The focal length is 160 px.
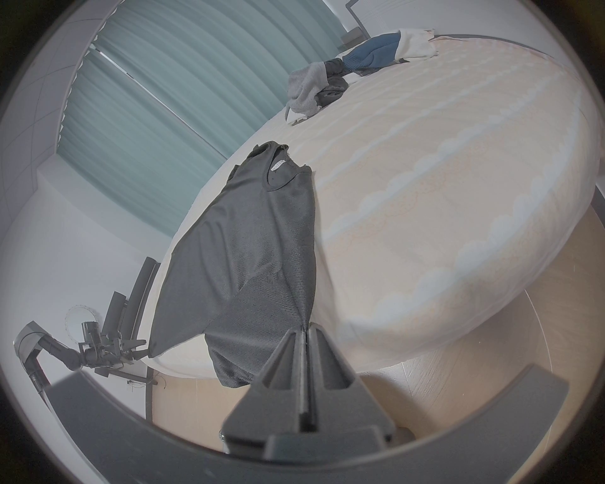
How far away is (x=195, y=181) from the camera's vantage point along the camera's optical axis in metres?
1.62

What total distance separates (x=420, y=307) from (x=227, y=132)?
1832mm

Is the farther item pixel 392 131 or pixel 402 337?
pixel 392 131

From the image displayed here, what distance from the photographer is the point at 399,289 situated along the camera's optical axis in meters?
0.09

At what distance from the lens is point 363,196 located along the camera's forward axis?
135mm

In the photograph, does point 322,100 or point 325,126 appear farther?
point 322,100

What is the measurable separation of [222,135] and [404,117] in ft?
5.65

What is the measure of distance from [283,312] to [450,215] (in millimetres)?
129

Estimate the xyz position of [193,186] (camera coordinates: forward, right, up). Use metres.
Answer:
(1.657, -1.291, 0.661)

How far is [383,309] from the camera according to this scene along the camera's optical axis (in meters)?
0.09

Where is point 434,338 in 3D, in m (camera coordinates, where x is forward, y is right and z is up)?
(0.078, 0.086, -0.063)

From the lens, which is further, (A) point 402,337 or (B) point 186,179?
(B) point 186,179

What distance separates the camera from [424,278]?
0.08m

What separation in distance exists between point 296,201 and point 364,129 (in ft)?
0.49

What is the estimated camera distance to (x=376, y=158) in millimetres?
148

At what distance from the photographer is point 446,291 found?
73 mm

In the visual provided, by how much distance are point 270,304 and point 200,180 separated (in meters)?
2.04

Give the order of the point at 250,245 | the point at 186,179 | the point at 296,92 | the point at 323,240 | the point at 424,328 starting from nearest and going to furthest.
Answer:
the point at 424,328 → the point at 323,240 → the point at 250,245 → the point at 296,92 → the point at 186,179

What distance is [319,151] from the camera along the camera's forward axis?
0.23 meters

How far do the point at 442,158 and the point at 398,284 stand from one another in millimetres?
111

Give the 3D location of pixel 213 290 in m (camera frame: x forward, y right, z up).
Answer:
(0.192, -0.115, -0.063)

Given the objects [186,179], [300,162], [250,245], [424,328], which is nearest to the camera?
[424,328]

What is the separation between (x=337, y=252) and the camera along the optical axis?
12.4cm
